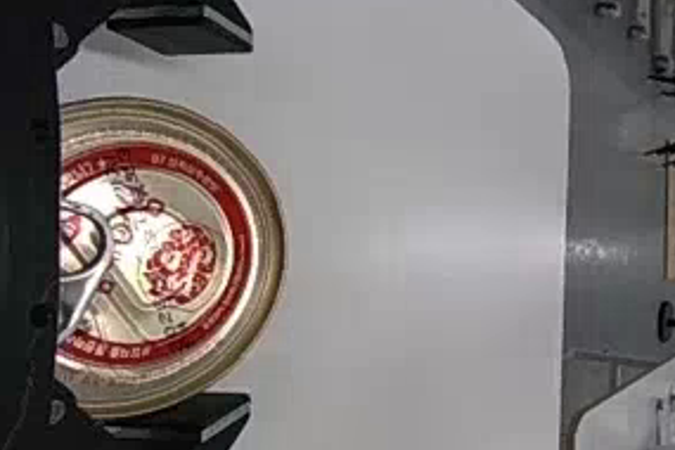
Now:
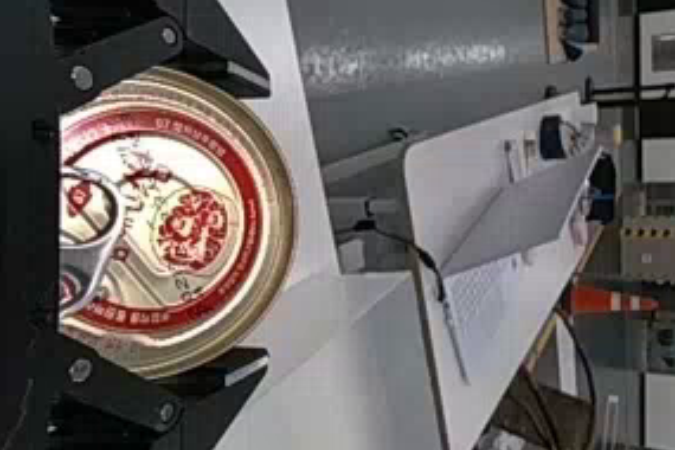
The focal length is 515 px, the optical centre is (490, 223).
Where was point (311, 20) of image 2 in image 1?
hidden
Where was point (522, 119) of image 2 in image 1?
[668, 372]
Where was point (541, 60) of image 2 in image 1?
[658, 276]
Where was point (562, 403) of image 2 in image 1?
out of view
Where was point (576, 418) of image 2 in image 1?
out of view
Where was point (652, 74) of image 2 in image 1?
out of view
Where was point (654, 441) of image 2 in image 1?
out of view
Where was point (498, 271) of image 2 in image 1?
out of view
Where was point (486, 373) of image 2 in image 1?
out of view
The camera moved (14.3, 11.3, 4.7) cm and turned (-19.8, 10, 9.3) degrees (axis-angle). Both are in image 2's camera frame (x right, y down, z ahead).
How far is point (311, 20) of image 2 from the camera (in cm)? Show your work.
Match in image 1: hidden, so can't triangulate
Estimated depth: about 177.2 cm
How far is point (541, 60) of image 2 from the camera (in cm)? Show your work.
Match in image 1: (658, 276)
Lens distortion: small
With the camera's turn undone = (658, 276) rotated by (19.8, -10, -9.3) degrees = (558, 76)
Shift in x = 558 - 541 = 17 px
Pixels from centre = 558 - 490 = 68 px
Depth = (focal length * move right - pixels from centre * move ahead) / shift = (515 * 14.3 - 68 * 4.7) / 17 = (7364.5 - 319.6) / 17 = 7044.9 / 17 = 414.4 cm
